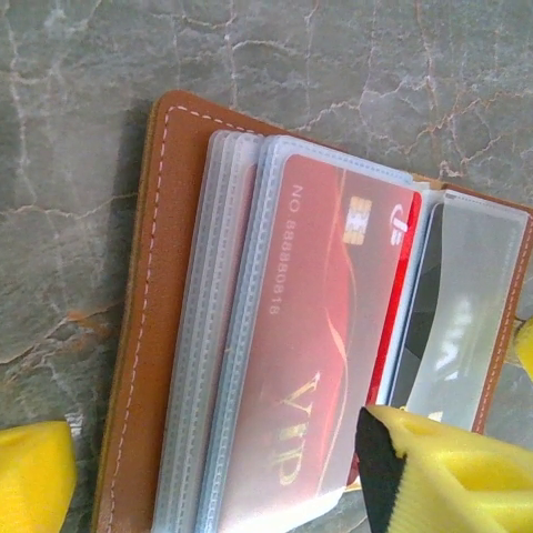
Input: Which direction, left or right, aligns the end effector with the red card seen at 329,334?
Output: The red card seen at 329,334? right.
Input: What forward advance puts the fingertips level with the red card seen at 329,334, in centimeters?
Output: Around 1.9 centimeters forward.
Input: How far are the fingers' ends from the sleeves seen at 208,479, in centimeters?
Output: It measures 1.2 centimeters.
